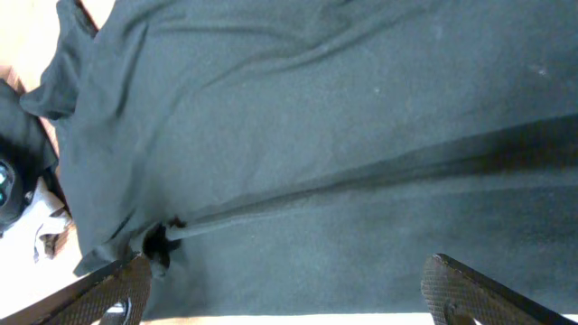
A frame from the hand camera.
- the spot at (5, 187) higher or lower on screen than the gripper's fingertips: Higher
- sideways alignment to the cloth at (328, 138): Right by 1.2 inches
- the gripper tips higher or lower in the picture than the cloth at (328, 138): Lower
